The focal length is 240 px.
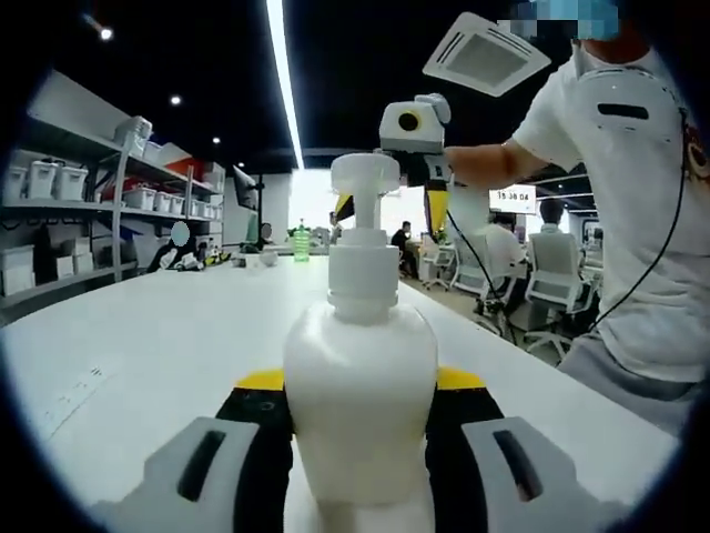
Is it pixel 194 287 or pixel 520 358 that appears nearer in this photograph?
pixel 520 358

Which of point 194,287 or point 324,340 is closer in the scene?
point 324,340

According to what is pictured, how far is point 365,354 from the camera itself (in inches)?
2.85

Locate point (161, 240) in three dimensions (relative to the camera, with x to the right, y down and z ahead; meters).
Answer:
(-2.664, -0.340, 2.285)

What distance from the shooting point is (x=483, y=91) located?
5.929 ft

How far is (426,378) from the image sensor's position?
7.3cm

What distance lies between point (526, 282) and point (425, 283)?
251.9 centimetres

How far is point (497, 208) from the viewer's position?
2.470 meters

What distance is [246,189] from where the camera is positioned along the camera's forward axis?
1938 mm

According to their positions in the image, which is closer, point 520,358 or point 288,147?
point 520,358

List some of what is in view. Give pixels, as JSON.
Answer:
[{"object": "single white table", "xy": [155, 344]}, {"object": "white shirt", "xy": [632, 211]}]

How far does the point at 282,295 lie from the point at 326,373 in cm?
57.2

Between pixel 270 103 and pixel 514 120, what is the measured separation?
407.2 cm

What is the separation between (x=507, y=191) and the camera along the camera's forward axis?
236.3 centimetres

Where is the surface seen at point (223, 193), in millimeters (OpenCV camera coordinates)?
(-3234, -1702, 4682)

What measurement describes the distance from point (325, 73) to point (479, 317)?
3562mm

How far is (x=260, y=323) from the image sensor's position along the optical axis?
0.398 metres

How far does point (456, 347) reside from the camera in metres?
0.319
